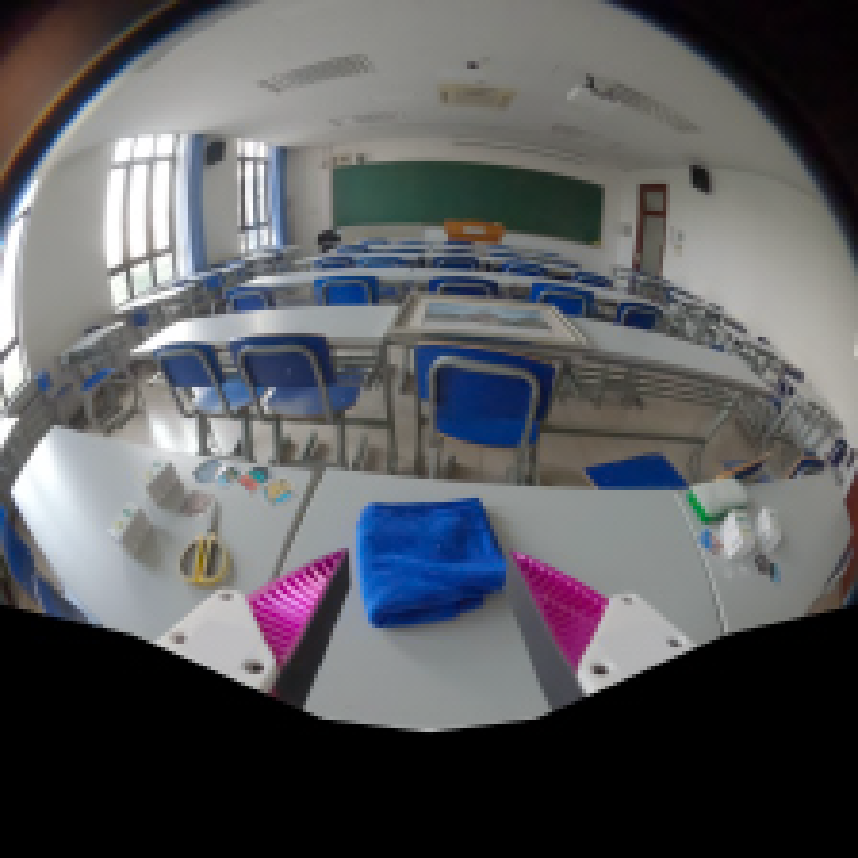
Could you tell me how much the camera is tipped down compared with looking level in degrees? 36
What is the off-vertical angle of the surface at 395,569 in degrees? 79
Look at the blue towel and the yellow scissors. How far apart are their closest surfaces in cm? 17.8
